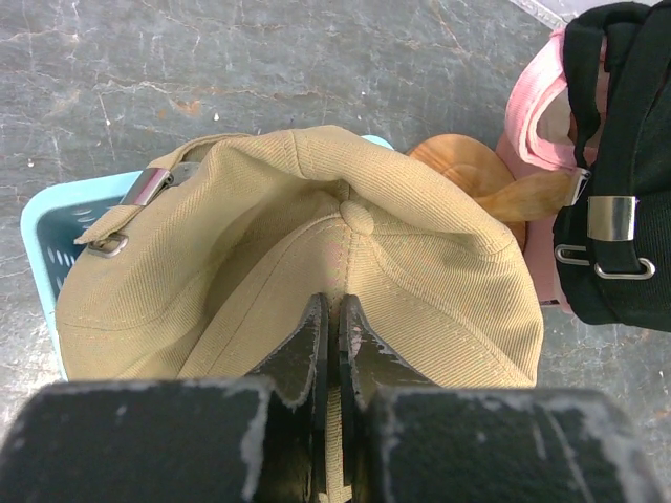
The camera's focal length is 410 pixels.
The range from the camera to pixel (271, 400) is 34 mm.
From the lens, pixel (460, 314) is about 153 mm away.
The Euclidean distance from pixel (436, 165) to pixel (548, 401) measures 348 mm.
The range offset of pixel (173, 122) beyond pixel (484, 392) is 260 mm.
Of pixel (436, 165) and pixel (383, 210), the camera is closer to pixel (383, 210).
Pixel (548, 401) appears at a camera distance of 32 mm.
